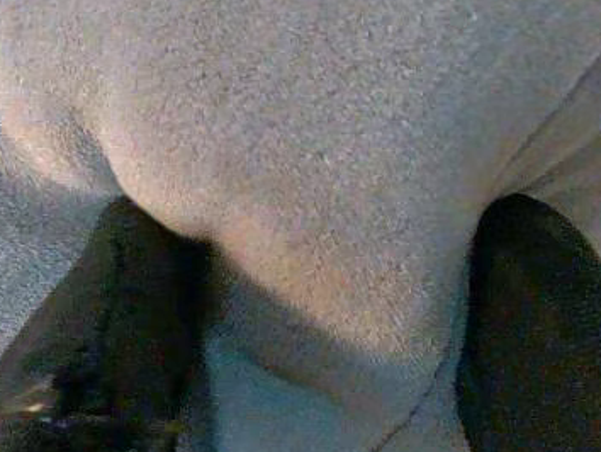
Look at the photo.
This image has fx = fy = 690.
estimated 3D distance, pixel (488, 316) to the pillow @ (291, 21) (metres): 0.039
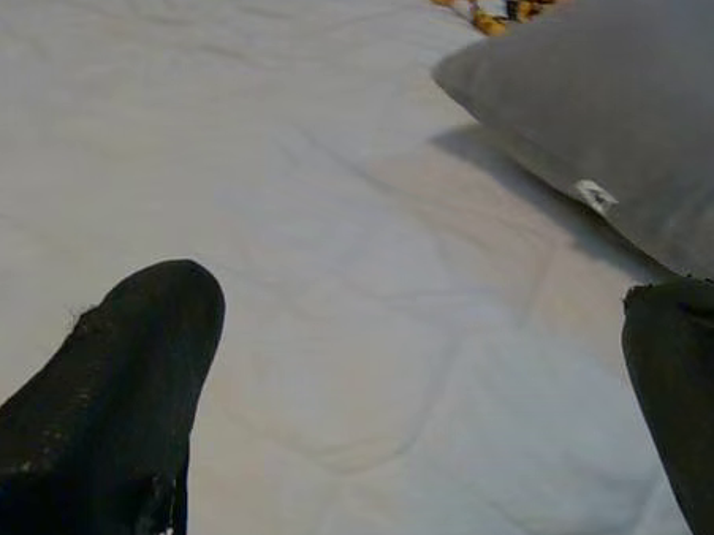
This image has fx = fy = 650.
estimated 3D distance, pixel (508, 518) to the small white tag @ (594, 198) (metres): 0.195
